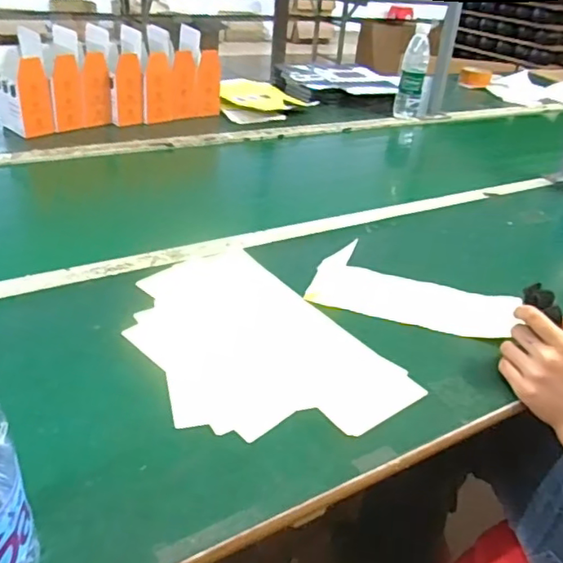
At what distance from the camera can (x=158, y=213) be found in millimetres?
1379

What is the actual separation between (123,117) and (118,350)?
0.797 m

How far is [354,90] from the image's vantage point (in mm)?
1506

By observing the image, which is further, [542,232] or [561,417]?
[542,232]

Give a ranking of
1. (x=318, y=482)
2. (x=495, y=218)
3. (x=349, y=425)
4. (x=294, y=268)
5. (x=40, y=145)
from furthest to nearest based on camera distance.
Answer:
1. (x=40, y=145)
2. (x=495, y=218)
3. (x=294, y=268)
4. (x=349, y=425)
5. (x=318, y=482)

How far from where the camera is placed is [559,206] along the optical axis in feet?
3.771

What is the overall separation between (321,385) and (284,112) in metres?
0.952

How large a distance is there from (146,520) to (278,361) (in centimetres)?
22.6

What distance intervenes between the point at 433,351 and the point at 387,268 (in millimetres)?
206

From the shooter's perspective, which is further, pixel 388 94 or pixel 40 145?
pixel 388 94

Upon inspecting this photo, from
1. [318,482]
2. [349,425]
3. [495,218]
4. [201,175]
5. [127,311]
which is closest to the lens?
[318,482]

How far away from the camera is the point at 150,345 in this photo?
0.608 metres

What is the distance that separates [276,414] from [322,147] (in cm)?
107.9

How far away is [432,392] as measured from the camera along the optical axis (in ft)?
1.888

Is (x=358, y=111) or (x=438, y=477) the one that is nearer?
(x=438, y=477)

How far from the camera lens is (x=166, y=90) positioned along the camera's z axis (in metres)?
1.277

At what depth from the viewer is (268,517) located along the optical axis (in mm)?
438

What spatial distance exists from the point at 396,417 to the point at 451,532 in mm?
637

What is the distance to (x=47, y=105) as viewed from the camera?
112.0 centimetres

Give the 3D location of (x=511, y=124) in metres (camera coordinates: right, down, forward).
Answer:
(0.776, -0.531, 1.892)

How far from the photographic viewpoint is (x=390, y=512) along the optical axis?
112.6 cm

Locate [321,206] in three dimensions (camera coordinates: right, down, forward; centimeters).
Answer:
(11.5, -21.2, 159.3)

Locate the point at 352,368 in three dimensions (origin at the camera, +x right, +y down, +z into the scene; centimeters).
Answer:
(7.7, 9.4, 60.5)
